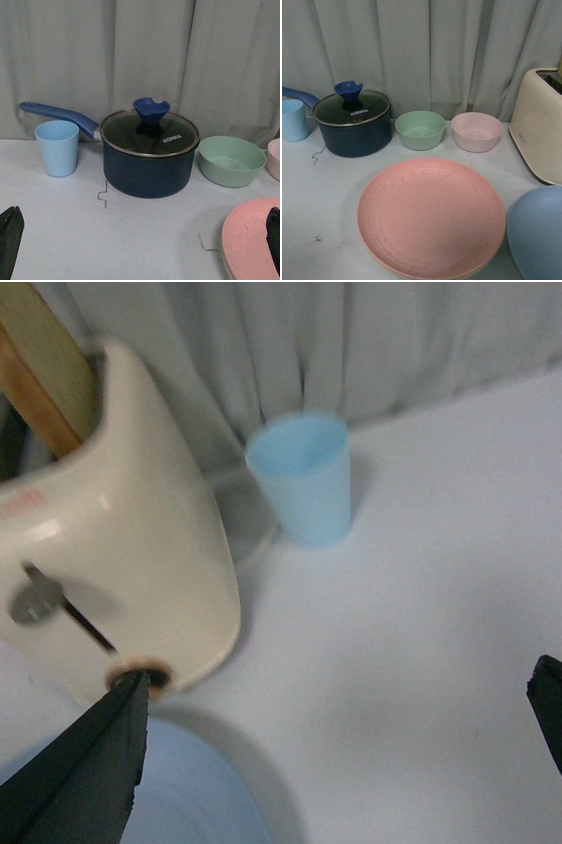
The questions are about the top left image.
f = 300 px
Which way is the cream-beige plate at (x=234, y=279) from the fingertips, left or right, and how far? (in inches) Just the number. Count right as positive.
5.3
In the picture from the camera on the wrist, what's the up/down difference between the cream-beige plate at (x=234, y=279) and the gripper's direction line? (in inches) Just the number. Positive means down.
9.4
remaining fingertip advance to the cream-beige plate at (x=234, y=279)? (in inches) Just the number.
5.7
